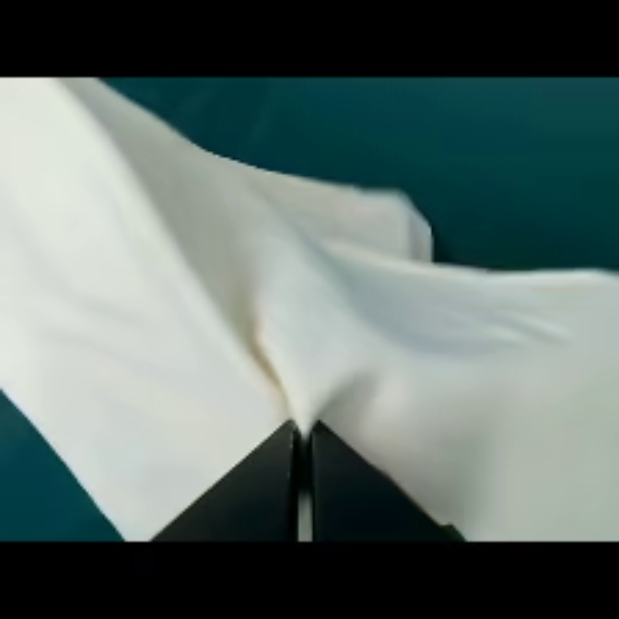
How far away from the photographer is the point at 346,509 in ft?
0.385

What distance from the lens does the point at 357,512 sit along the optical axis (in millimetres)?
115

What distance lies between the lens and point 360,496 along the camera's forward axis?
12.2cm

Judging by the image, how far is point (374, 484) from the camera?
12.7cm
